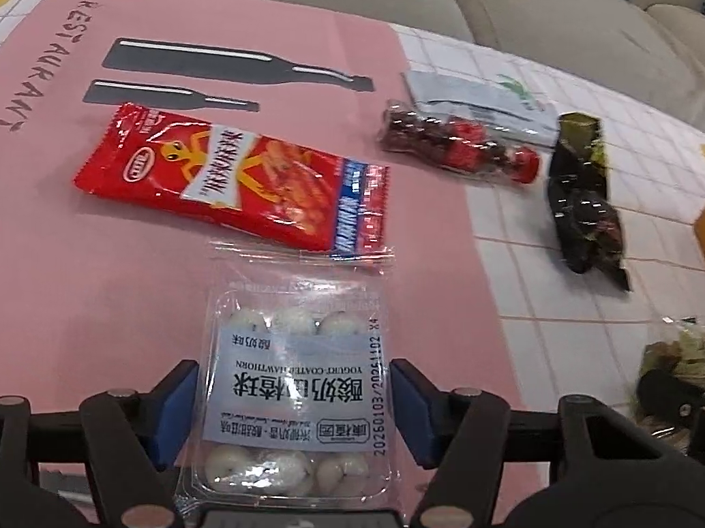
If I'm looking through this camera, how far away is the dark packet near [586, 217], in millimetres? 241mm
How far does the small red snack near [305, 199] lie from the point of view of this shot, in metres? 0.227m
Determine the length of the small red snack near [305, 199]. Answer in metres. 0.137m
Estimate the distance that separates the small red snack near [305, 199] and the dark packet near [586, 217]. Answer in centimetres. 15.1cm
